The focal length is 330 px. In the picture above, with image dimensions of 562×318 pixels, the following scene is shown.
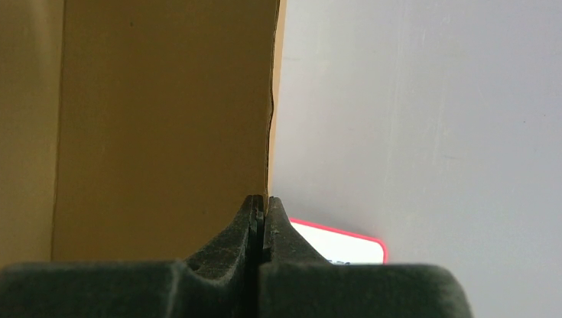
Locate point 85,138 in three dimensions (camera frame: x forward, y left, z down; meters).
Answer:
(0.211, 0.126, -0.013)

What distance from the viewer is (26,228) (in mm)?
216

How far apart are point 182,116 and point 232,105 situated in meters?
0.03

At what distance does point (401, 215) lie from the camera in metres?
0.54

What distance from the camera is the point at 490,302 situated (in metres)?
0.50

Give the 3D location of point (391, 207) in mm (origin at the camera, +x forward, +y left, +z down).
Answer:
(541, -180, 79)

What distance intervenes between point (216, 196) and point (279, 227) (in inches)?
3.64

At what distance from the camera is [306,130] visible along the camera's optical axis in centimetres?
57.8

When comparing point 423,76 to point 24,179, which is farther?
point 423,76

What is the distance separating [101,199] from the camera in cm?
21.2

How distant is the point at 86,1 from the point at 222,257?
0.20 m

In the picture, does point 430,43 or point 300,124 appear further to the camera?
point 300,124

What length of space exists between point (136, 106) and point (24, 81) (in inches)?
2.87

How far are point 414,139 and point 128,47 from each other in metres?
0.43

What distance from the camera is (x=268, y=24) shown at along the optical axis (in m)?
0.17

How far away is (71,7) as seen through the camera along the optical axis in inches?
8.09

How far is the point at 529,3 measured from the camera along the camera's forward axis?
42.7 cm

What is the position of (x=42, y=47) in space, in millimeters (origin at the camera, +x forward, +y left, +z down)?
(204, 149, -70)

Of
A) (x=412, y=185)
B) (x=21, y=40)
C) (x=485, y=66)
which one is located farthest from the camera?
(x=412, y=185)

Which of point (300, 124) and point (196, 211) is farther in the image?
point (300, 124)

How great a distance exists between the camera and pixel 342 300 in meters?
0.03

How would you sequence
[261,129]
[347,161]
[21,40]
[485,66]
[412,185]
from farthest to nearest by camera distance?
[347,161] → [412,185] → [485,66] → [21,40] → [261,129]
